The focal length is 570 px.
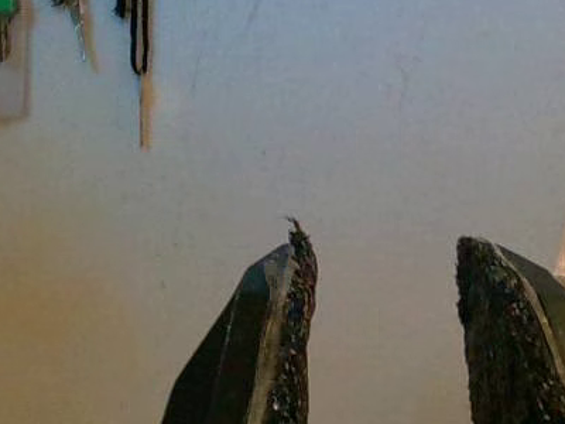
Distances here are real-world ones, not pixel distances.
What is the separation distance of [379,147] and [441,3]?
0.352 ft

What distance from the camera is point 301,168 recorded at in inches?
16.50

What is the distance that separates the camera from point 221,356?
8.3 cm

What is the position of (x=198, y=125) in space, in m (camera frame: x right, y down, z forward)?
(-0.059, -0.062, 0.415)

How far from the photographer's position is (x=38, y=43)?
1.325 feet

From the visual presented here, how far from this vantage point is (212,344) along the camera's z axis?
8.5 cm

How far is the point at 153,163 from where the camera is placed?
427 mm

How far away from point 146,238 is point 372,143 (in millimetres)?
185

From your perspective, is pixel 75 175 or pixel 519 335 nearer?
pixel 519 335

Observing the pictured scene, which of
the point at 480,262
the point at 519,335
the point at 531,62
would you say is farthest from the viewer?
the point at 531,62

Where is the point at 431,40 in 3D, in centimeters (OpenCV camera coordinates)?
(10.3, -11.8, 38.3)

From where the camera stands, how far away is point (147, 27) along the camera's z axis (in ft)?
1.294

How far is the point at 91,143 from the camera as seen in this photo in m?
0.426

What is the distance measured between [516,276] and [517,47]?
33.7cm

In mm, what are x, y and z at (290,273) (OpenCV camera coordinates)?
(2, 10, 98)

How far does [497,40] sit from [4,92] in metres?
0.343

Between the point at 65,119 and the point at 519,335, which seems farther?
the point at 65,119

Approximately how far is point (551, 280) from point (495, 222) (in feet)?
1.138

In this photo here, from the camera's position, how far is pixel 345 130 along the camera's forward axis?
1.339 feet

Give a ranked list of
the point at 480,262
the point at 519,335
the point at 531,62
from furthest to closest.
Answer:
the point at 531,62 → the point at 480,262 → the point at 519,335

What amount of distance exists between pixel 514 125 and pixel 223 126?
20.8cm

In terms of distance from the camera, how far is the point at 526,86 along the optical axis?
0.385 meters
